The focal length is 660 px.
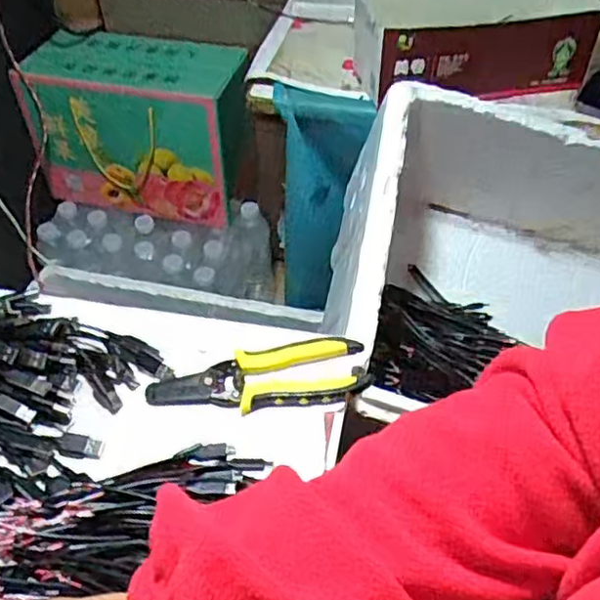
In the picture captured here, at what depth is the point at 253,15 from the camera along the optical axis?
0.941m

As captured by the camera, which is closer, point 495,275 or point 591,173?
point 591,173

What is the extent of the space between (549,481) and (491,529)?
0.032 metres

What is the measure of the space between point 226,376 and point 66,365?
0.409ft

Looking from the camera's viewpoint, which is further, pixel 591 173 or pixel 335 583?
pixel 591 173

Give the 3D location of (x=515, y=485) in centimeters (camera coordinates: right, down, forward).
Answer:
(9.3, 8.0, 28.6)

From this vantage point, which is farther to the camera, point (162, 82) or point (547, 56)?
point (162, 82)

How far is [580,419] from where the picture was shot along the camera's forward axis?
0.907ft

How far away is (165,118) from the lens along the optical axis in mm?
928

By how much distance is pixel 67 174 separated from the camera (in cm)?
105.8

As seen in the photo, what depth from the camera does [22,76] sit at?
0.934 m

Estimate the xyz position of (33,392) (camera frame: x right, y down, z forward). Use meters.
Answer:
(-0.199, 0.069, 0.493)

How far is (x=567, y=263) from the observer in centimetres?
85.4

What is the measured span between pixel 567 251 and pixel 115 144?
2.173 feet

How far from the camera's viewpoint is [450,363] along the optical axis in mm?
647

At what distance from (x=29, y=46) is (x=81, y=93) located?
0.100 metres

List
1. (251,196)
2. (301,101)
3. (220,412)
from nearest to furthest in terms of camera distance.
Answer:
(220,412) < (301,101) < (251,196)

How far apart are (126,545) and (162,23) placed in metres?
0.856

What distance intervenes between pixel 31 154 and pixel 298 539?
922mm

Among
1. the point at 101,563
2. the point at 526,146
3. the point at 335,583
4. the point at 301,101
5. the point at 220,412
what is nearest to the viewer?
the point at 335,583

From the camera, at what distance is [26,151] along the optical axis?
1028 millimetres

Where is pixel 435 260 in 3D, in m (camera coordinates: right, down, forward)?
(0.176, -0.052, 0.860)

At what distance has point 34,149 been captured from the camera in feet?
3.375
